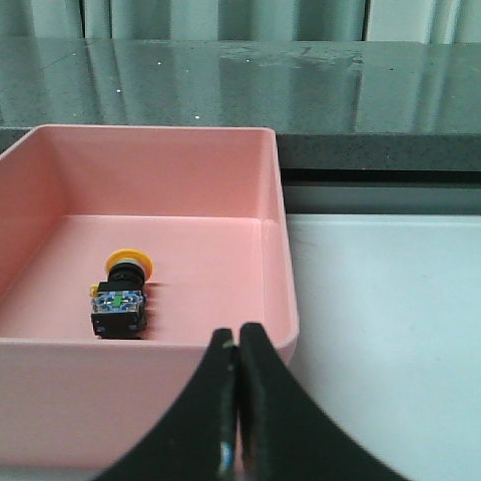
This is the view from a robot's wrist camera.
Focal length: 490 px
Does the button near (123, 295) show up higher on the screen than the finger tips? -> yes
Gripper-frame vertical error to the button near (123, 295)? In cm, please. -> 10.5 centimeters down
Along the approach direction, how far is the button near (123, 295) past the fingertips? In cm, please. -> 23.1 centimeters
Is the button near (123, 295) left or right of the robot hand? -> left
